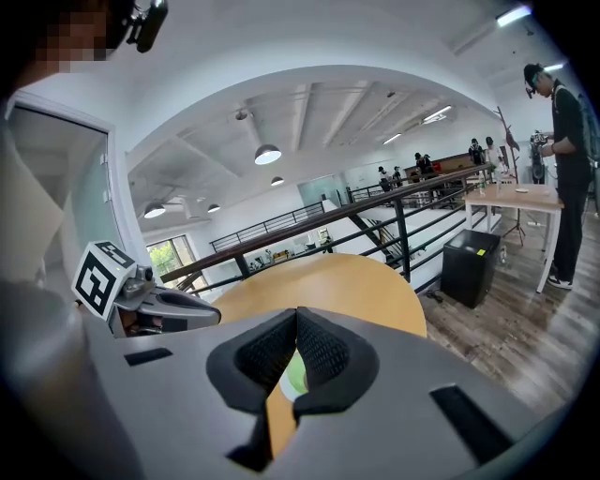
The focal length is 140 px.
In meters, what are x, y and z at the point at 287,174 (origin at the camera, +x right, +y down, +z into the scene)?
(-0.557, -2.887, 6.369)

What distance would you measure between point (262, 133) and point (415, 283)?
539.4 centimetres

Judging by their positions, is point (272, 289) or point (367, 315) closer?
point (367, 315)

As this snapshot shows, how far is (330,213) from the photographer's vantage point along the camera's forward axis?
3.361 ft

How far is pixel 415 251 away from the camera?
1.127 m

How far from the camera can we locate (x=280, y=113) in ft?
10.945

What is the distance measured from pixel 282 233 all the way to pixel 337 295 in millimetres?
605

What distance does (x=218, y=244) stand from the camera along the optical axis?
6.856 metres

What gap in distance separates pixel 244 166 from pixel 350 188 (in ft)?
17.110

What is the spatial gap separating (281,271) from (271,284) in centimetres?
14.1

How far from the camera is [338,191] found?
6.904 metres

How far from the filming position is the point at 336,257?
0.835m

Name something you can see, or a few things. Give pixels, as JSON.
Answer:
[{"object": "vegetable", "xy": [295, 374]}]

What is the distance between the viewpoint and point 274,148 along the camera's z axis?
235.0 centimetres

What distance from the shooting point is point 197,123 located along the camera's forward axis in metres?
2.044

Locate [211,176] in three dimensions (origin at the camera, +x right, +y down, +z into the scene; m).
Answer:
(-3.557, -2.405, 4.976)

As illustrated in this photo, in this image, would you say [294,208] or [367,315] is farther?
[294,208]

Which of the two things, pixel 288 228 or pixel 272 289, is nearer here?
pixel 272 289
